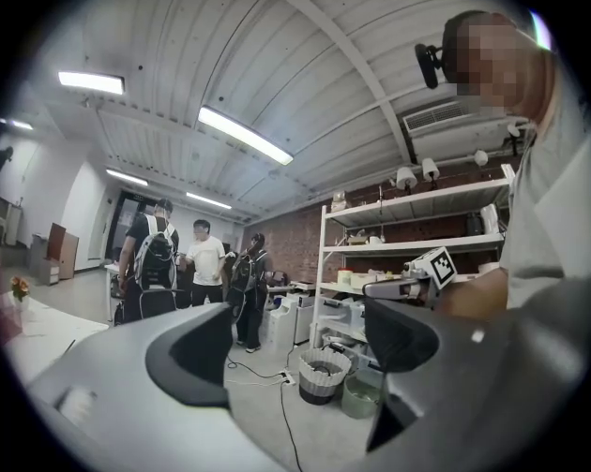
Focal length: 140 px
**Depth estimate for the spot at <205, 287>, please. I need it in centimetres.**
179.9 cm.

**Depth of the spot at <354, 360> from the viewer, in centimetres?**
107.5 cm.

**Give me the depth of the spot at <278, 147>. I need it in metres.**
1.523 m.

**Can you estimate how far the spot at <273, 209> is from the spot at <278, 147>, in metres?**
2.857 m.

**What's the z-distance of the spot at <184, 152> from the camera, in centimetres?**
201.1 cm.

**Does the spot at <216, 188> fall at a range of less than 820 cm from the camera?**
Yes.

